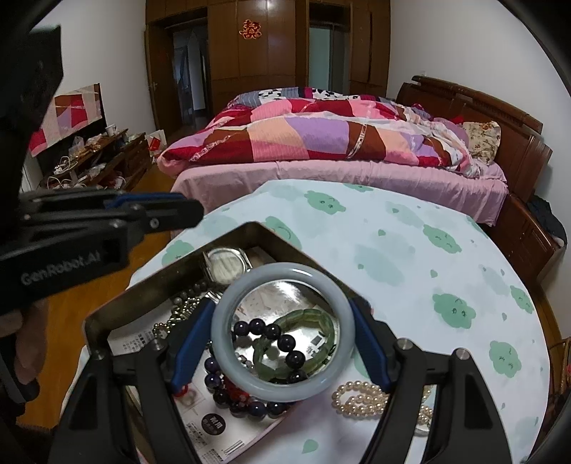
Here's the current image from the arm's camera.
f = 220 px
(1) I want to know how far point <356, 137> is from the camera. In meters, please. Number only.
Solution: 0.775
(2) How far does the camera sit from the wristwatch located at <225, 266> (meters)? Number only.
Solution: 0.186
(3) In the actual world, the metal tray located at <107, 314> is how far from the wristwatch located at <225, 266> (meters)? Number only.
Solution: 0.119
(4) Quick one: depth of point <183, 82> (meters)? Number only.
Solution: 3.076
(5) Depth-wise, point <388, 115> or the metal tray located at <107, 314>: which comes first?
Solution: metal tray located at <107, 314>
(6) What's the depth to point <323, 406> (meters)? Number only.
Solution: 0.133
